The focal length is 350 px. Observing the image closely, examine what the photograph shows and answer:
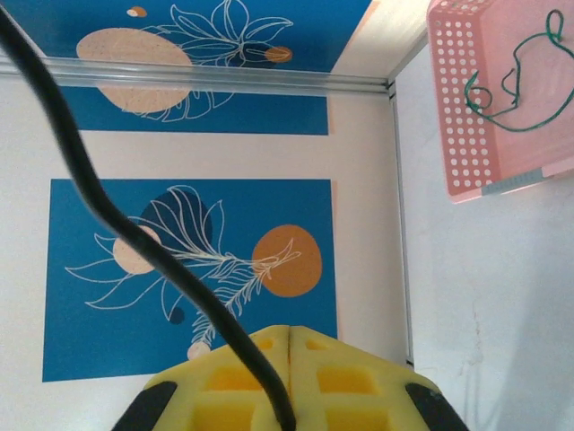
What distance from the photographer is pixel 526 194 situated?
43.8 cm

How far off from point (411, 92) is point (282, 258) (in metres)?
0.443

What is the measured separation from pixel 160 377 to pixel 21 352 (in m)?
0.838

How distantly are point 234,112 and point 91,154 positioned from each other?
0.325 m

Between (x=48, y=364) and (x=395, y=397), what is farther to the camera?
(x=48, y=364)

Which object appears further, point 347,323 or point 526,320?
point 347,323

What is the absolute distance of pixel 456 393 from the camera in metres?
0.575

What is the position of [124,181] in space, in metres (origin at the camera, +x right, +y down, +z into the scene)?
(-0.350, -0.073, 0.763)

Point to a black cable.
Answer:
(94, 192)

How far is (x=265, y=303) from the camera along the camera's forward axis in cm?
77.8

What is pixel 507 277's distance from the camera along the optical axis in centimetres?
47.0

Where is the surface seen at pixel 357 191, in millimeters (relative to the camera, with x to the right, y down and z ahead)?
(173, -57, 844)

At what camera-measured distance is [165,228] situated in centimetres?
76.6

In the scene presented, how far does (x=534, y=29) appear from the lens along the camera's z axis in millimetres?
421

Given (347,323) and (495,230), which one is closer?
(495,230)

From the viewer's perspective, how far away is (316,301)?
796 mm

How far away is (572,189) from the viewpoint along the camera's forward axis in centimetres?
37.9

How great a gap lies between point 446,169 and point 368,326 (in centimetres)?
46.8
